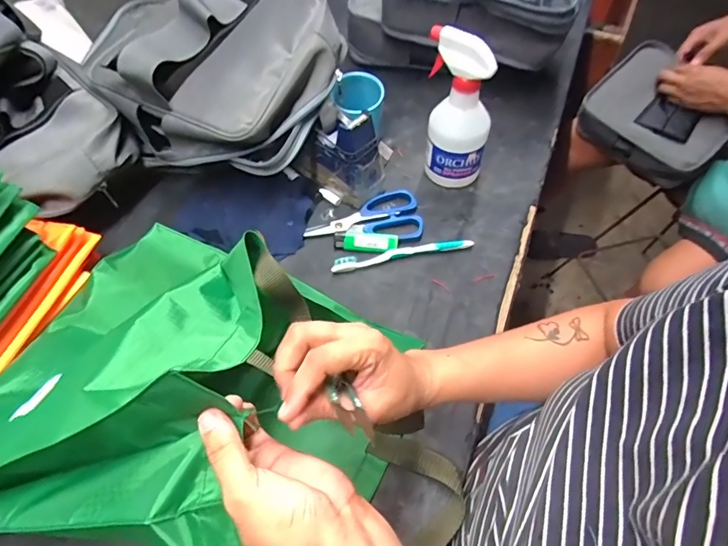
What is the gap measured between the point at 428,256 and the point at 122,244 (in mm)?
404

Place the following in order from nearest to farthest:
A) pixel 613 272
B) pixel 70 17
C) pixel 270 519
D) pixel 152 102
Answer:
1. pixel 270 519
2. pixel 152 102
3. pixel 70 17
4. pixel 613 272

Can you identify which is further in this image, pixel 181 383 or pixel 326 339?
pixel 326 339

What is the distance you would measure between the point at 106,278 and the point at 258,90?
27.7 centimetres

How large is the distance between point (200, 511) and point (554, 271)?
144.3cm

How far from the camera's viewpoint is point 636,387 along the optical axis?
22.7 cm

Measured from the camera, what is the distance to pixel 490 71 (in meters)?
0.49

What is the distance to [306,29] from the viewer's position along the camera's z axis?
0.51 metres

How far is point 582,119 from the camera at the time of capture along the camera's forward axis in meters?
0.94

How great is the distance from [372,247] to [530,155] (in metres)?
0.30

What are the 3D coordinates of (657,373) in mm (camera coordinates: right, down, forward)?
(157, 53, 221)

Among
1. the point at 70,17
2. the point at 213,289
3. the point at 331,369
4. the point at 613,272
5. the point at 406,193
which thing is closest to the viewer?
the point at 331,369

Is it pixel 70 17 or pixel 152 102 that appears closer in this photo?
pixel 152 102

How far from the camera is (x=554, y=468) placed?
234 mm

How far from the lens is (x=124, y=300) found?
20.18 inches

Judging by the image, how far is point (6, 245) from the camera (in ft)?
1.46

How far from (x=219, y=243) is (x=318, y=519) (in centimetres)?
39.5

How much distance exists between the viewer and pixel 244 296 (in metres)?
0.39

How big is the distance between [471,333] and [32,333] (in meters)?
0.48

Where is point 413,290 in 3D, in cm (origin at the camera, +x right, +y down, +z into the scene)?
(5.9, 2.1, 51.4)

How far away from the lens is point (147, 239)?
1.624 ft

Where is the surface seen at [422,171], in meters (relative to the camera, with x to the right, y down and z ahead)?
(0.086, -0.147, 0.627)

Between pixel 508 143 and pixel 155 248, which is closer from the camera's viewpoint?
pixel 155 248
